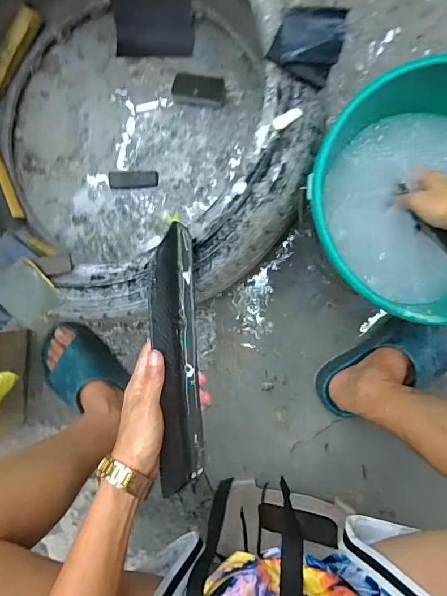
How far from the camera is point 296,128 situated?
0.486 m

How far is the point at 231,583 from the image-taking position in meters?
0.416

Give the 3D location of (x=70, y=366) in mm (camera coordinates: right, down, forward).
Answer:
(-252, 113, 702)

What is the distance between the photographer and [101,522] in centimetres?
37.1

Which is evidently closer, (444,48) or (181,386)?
(181,386)

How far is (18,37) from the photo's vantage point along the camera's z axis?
69.0cm

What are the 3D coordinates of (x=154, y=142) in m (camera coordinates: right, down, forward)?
(-0.119, -0.269, 0.735)

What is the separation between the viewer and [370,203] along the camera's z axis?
0.559 meters

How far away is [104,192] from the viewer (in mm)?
750

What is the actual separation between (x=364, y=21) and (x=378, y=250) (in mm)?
407

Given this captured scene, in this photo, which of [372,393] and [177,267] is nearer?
[177,267]

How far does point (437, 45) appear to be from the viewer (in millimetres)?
678

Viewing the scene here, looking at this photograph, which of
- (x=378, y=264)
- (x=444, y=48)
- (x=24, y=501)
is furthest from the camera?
(x=444, y=48)

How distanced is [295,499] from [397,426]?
26.3 cm

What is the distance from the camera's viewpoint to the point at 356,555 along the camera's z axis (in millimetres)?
455

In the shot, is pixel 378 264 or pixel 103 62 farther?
pixel 103 62

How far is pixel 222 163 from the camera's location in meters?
0.729

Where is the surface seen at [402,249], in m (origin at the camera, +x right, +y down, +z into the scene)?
(0.237, -0.064, 0.566)

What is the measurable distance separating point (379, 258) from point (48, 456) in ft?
1.507

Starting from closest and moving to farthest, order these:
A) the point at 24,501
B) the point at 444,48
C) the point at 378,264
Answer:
the point at 24,501, the point at 378,264, the point at 444,48

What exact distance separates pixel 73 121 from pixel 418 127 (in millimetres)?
561

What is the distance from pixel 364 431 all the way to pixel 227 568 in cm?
35.3

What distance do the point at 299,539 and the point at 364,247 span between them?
357 mm
